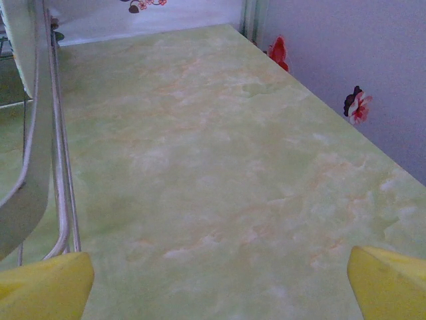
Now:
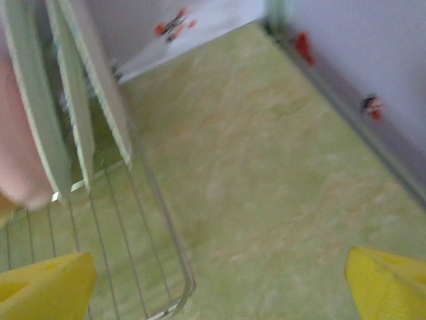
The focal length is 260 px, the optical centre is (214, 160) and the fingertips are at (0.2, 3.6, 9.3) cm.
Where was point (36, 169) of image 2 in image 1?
out of view
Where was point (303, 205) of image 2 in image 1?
[286, 185]
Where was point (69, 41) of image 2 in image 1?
out of view
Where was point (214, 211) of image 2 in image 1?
[150, 183]
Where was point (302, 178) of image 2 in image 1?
[282, 155]
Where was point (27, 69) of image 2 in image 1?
out of view
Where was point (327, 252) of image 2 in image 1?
[325, 251]
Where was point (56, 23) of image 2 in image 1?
out of view
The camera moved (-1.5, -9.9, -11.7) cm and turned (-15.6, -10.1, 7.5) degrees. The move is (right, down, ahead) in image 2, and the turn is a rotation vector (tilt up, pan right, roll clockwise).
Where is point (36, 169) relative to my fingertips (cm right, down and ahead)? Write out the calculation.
Match in image 1: out of view, so can't triangulate
Depth by eye ≈ 27.4 cm
Right of the camera ≈ -19.0 cm
Down from the camera ≈ 1.0 cm
From the fingertips = (right, down, depth) − fingertips = (-19.0, 1.0, 27.4) − (0.2, 3.6, 9.3) = (-19.2, -2.6, 18.1) cm
Is that point where the fingertips would close? no
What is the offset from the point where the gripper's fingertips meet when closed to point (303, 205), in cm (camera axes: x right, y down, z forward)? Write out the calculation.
Match in image 1: (286, 185)
Lens distortion: small
With the camera's turn undone = (286, 185) rotated by (15.6, 10.1, -7.5) degrees = (338, 99)
Disparity in y = 99 − 205 = -106 px
Pixels from centre = 99 − 160 = -61 px
Depth = (focal length × move down − pixels from centre × move ahead) ÷ disparity = (260 × (-9.9) − (-61) × (-11.7)) ÷ (-106) = (-2574 − 713.7) ÷ (-106) = -3287.7 ÷ (-106) = 31.0 cm
Right of the camera = (x − centre x) × depth ÷ focal length = (303 − 214) × 31.0 ÷ 260 = 10.6 cm
Down from the camera = (y − centre y) × depth ÷ focal length = (205 − 160) × 31.0 ÷ 260 = 5.4 cm
From the fingertips = (right, down, depth) − fingertips = (10.6, 5.4, 31.0) − (0.2, 3.6, 9.3) = (10.4, 1.8, 21.7) cm
Is that point where the fingertips would close? no
